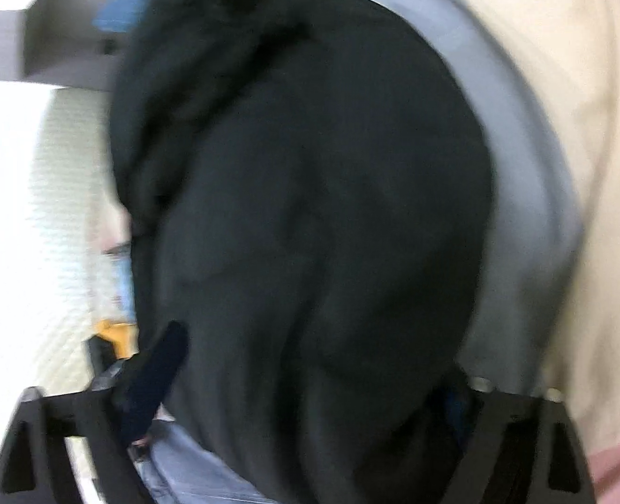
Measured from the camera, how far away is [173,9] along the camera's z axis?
174mm

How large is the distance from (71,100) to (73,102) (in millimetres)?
23

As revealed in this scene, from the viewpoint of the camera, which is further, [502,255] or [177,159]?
[177,159]

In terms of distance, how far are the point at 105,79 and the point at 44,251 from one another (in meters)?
0.919

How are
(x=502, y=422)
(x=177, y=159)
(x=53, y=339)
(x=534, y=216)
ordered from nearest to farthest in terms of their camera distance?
(x=502, y=422) < (x=534, y=216) < (x=177, y=159) < (x=53, y=339)

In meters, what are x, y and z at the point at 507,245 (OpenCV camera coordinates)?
(0.100, -0.003, 0.121)

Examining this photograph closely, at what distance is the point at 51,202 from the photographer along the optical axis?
795 mm

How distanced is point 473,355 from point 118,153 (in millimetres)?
396

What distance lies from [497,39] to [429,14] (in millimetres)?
60

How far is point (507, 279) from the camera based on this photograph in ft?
0.396

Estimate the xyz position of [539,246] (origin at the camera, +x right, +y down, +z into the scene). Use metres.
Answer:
(0.112, -0.002, 0.108)

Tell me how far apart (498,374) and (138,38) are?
0.403 metres

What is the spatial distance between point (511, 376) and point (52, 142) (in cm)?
148.1

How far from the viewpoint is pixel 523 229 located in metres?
0.115

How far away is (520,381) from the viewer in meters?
0.109

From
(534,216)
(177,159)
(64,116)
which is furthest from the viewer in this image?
(64,116)

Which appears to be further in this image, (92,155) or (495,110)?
(92,155)

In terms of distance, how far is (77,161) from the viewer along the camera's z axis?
88.1 cm

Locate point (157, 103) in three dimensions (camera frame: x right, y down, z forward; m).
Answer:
(-0.147, -0.146, 0.227)

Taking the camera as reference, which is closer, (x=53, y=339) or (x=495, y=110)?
(x=495, y=110)

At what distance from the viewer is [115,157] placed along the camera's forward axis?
11.44 inches

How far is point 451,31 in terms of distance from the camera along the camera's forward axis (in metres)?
0.130

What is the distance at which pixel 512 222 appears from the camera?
0.119 meters
